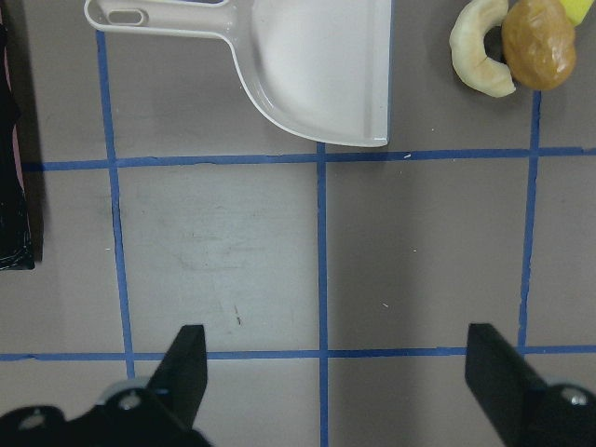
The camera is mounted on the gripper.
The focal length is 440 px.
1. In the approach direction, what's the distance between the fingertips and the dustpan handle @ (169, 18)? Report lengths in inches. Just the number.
10.9
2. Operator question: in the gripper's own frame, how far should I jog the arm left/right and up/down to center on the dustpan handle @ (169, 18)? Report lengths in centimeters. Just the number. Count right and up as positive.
(-14.3, 17.2)
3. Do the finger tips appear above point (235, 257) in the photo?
no
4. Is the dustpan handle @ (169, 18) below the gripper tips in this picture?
no
